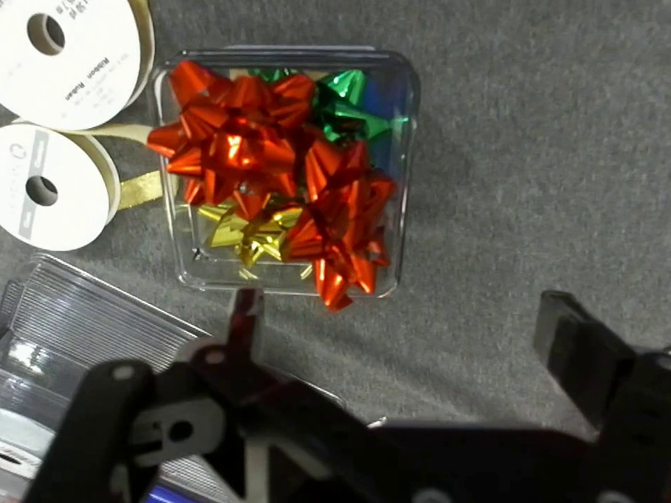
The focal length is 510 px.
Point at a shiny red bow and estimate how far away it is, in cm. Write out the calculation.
Pixel: (229, 145)
Edges: (159, 128), (297, 150)
Apparent size = sqrt((297 - 159)^2 + (150 - 128)^2) = 140 px
Actual size: about 5.2 cm
Distance from the camera = focal length * actual size / apparent size = 510 * 5.2 / 140 = 18.9 cm
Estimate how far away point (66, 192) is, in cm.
30.6
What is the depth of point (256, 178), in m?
0.199
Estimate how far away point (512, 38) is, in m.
0.261
